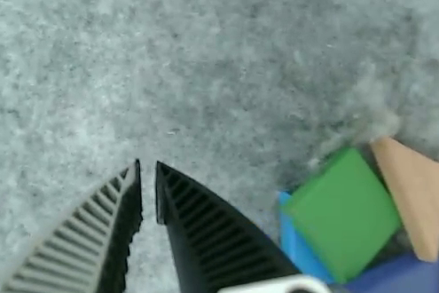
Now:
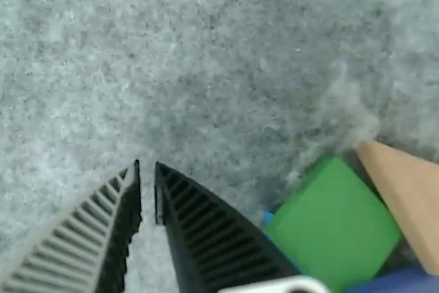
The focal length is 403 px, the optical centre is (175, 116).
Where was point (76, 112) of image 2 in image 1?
[118, 84]
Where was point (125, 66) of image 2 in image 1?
[168, 44]
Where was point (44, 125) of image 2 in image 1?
[87, 93]
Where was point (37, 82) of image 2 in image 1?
[84, 51]
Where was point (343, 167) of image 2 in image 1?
[357, 158]
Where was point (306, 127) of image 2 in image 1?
[329, 118]
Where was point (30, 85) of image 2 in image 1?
[77, 54]
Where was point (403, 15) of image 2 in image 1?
[430, 23]
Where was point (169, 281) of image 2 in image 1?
hidden
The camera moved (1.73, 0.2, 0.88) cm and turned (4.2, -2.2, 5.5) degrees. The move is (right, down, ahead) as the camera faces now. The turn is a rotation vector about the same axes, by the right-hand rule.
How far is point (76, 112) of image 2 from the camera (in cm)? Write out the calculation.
In image 1: (118, 84)
Lens distortion: small
Without the rotation = (118, 84) rotated by (-4.2, 2.2, -5.5) degrees = (132, 118)
Parallax in x = 132 - 76 = 56 px
Pixels from centre = 132 - 175 = -43 px
Depth = (focal length × move right - pixels from centre × move ahead) / parallax = (403 × 1.73 - (-43) × 0.88) / 56 = (697.19 - (-37.84)) / 56 = 735.03 / 56 = 13.1 cm
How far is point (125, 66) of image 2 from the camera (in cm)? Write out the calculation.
In image 1: (168, 44)
Lens distortion: small
Without the rotation = (168, 44) rotated by (-4.2, 2.2, -5.5) degrees = (178, 74)
Parallax in x = 178 - 125 = 53 px
Pixels from centre = 178 - 175 = 3 px
Depth = (focal length × move right - pixels from centre × move ahead) / parallax = (403 × 1.73 - 3 × 0.88) / 53 = (697.19 - 2.64) / 53 = 694.55 / 53 = 13.1 cm
